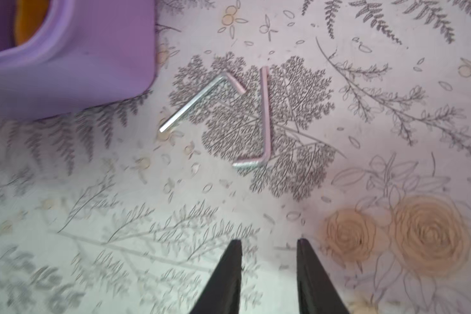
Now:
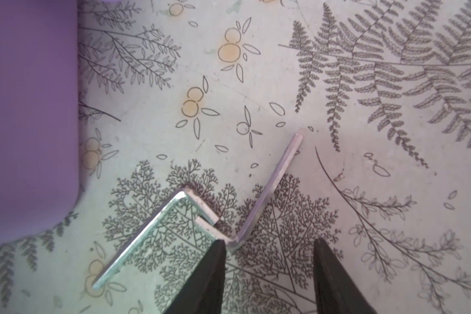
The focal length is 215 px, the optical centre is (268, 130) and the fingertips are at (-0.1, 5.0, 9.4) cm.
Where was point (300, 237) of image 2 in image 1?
[303, 96]
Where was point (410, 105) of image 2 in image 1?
[388, 2]
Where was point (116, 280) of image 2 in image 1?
[177, 130]
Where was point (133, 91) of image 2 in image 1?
[189, 12]
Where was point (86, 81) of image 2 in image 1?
[159, 9]
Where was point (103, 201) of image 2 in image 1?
[169, 82]
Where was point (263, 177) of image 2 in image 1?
[277, 60]
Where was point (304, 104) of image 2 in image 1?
[308, 9]
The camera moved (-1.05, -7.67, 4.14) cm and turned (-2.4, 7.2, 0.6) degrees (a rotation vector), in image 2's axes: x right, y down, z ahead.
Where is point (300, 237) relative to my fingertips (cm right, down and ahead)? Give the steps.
Match in image 1: (303, 96)
Lens distortion: small
Corrected for the turn = (303, 96) rotated by (2.4, -7.2, -0.6) degrees = (275, 87)
Shift in y = 87 - 237 = -150 px
Pixels from centre = 87 - 130 = -43 px
Depth = (focal length * move down - pixels from centre * move ahead) / shift = (215 * (-7.67) - (-43) * 4.14) / (-150) = (-1649.05 - (-178.02)) / (-150) = -1471.03 / (-150) = 9.8 cm
Right of the camera: about 1.4 cm
Down from the camera: about 4.6 cm
Offset = (right, down, depth) - fingertips = (1.4, 4.6, 9.8) - (-0.1, 5.0, 9.4) = (1.5, -0.4, 0.4) cm
Between the fingers? maybe
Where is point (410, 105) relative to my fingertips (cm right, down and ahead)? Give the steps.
Match in image 1: (388, 2)
Lens distortion: small, but non-square pixels can throw off triangulation
Estimated depth: about 11.1 cm
Right of the camera = (x - centre x) * depth / focal length = (410 - 268) * 11.1 / 215 = 7.3 cm
Down from the camera = (y - centre y) * depth / focal length = (105 - 130) * 11.1 / 215 = -1.3 cm
Offset = (right, down, depth) - fingertips = (7.3, -1.3, 11.1) - (-0.1, 5.0, 9.4) = (7.4, -6.3, 1.7) cm
Between the fingers? no
